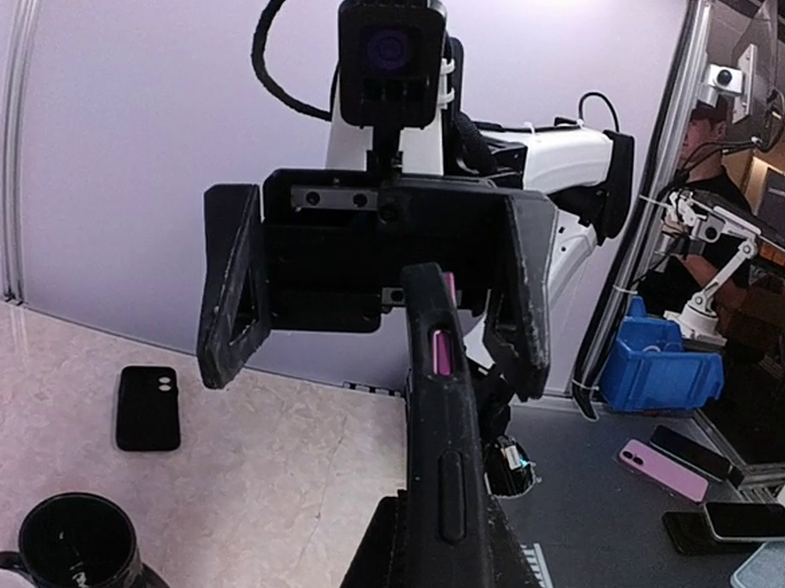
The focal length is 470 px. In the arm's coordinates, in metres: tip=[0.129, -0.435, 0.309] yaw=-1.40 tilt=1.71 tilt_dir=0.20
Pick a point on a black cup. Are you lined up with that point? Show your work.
Black cup: pixel (78, 555)
Spot straight below the gripper: below the picture
Error right in the picture ≈ -0.222 m
Error up in the picture ≈ 0.098 m
Picture right, in the arm's axes = (cos(yaw), sin(yaw)) = (cos(-1.40), sin(-1.40)) = (0.170, -0.985)
Picture up, in the arm's axes = (-sin(yaw), cos(yaw)) = (0.985, 0.170)
Move = error right × picture right + error up × picture up = -0.222 × (0.170, -0.985) + 0.098 × (0.985, 0.170) = (0.059, 0.235) m
Target = tip + move = (0.129, -0.435) + (0.059, 0.235) = (0.188, -0.200) m
Distance to move = √(0.059² + 0.235²) = 0.242 m
Lined up (within 0.02 m)? 0.242 ≥ 0.02, so no
